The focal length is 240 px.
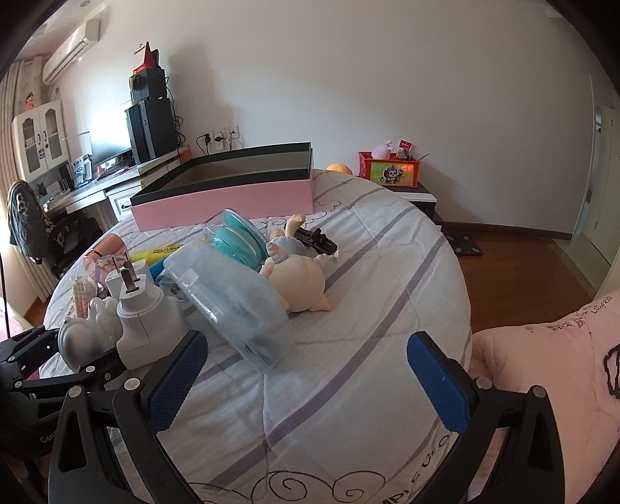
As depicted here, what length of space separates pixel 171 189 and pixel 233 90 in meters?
1.279

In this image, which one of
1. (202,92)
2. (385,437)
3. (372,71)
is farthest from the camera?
(202,92)

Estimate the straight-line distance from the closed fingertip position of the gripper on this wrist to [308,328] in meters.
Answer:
0.026

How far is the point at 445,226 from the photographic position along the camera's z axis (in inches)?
61.35

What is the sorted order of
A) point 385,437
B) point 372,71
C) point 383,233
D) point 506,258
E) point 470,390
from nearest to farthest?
point 470,390, point 385,437, point 383,233, point 372,71, point 506,258

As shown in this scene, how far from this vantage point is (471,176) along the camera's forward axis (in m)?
1.331

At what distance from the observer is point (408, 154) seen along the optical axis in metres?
1.290

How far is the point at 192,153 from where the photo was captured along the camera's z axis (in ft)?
4.336

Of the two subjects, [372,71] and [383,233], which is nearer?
[383,233]

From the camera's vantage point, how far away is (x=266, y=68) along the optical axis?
1.029 metres

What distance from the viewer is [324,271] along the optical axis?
0.201m

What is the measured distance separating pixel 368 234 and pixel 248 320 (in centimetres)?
16.9

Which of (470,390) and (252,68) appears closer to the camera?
(470,390)

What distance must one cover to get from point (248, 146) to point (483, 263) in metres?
1.701

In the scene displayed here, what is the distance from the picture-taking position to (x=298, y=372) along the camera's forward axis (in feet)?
0.421

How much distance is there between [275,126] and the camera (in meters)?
1.249

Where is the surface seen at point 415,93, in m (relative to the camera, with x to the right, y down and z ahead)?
(0.667, -1.048, 1.060)

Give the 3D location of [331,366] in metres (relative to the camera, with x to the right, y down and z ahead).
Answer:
(0.015, 0.059, 0.131)

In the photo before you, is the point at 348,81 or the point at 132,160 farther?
the point at 132,160

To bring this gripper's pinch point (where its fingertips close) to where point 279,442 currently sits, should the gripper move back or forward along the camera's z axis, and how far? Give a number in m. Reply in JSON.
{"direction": "back", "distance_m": 0.034}

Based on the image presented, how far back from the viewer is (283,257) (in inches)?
6.38

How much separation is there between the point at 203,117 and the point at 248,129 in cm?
32.5

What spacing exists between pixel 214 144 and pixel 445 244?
1.492m

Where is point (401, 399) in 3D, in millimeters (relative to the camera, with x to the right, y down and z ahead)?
(52, 73, 108)

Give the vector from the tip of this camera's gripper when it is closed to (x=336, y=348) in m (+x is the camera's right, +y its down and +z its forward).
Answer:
(0.018, 0.015, 0.011)

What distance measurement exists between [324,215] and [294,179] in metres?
0.057

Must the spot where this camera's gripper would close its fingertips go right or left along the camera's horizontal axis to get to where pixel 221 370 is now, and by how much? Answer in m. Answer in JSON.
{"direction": "left", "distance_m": 0.053}
